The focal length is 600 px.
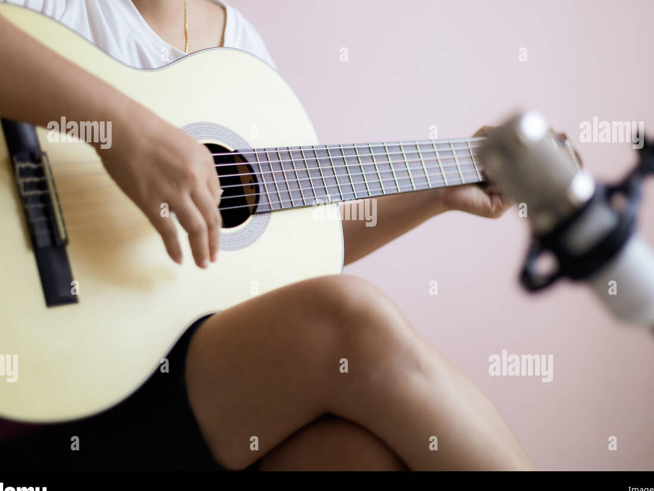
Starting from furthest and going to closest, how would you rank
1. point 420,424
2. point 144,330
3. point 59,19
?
1. point 59,19
2. point 144,330
3. point 420,424

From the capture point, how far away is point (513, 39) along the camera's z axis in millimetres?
1651

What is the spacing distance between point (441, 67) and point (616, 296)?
4.74ft

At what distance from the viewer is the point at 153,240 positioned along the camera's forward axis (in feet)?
2.29

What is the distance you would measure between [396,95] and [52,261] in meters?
1.15

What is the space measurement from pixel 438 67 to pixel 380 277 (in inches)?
23.3

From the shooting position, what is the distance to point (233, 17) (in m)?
1.11

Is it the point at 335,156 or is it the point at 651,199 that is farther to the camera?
the point at 651,199

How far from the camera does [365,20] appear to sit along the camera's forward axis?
5.07 ft

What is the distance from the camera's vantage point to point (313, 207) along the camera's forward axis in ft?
2.82

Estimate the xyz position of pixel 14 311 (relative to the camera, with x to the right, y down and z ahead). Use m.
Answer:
(-0.31, 0.07, 0.60)

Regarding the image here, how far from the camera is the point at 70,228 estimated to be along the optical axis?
653 mm

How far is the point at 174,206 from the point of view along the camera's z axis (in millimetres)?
588

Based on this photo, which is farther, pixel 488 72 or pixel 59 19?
pixel 488 72

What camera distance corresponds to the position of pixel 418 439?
54cm

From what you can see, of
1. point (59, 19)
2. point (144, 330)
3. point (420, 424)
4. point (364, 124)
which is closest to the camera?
point (420, 424)

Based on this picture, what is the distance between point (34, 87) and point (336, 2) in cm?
108

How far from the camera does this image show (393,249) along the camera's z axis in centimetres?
160

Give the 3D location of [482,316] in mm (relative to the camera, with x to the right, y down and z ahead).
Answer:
(437, 198, 1680)

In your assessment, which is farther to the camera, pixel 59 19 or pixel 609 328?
pixel 609 328

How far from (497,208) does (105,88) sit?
2.28 feet

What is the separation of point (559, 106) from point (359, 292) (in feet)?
4.42

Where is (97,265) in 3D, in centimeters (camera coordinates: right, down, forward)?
(-25, 2, 66)
